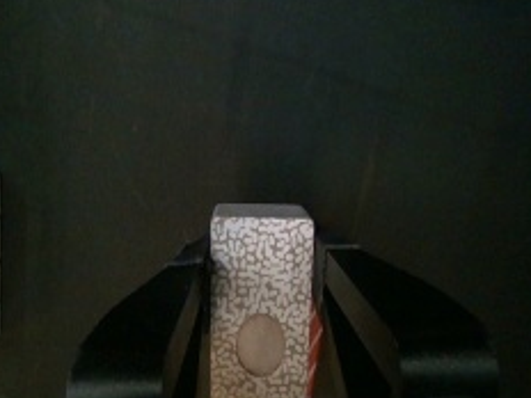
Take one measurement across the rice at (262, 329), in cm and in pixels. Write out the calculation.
Actual size ≈ 3.4 cm
Opposite edges: (211, 329), (307, 329)
Apparent size = 307 − 211 = 96 px
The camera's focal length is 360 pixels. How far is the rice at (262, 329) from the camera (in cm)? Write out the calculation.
Depth = focal length × actual size ÷ apparent size = 360 × 3.4 ÷ 96 = 12.8 cm
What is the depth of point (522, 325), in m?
0.171
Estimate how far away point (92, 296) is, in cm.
21.8
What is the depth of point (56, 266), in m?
0.219
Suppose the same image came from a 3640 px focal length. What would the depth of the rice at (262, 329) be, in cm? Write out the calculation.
Depth = focal length × actual size ÷ apparent size = 3640 × 3.4 ÷ 96 = 128.9 cm
